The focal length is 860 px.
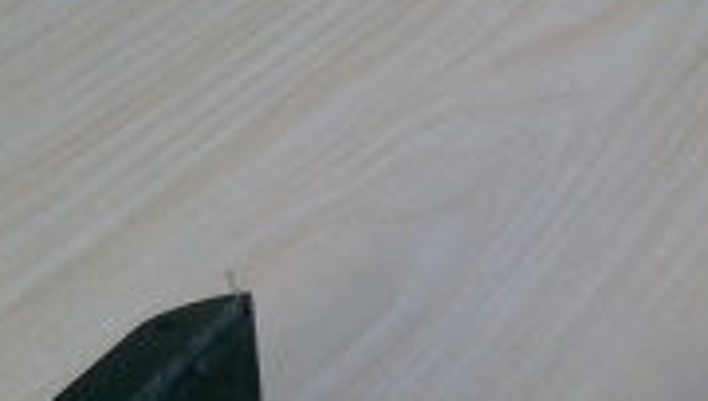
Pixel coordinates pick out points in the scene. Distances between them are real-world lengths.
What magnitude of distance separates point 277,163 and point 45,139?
0.184 feet

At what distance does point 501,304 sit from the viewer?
0.591 feet

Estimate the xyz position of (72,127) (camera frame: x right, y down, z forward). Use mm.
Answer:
(-65, -17, 224)

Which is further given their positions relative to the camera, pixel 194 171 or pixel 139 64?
pixel 139 64

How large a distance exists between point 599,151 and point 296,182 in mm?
71

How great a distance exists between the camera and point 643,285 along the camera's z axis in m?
0.177

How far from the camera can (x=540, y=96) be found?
211mm

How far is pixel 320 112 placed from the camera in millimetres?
217

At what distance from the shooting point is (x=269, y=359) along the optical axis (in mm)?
181

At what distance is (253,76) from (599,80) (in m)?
0.087

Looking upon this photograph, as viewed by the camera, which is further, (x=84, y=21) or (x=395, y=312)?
(x=84, y=21)

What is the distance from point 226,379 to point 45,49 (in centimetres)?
17.3

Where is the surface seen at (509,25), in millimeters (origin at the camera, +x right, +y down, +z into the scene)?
(41, -46, 226)

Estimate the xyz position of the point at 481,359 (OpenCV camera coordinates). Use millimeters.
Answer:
(26, 33, 174)

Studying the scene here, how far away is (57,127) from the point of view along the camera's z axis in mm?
224

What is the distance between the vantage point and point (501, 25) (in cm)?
22.6

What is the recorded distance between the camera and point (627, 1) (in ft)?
0.741

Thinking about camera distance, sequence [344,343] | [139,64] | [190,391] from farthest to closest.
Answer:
1. [139,64]
2. [344,343]
3. [190,391]

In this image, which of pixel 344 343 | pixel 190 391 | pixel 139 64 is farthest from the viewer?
pixel 139 64

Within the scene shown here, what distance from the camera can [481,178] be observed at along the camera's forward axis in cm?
19.9

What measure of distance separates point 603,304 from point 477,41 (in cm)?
8.2
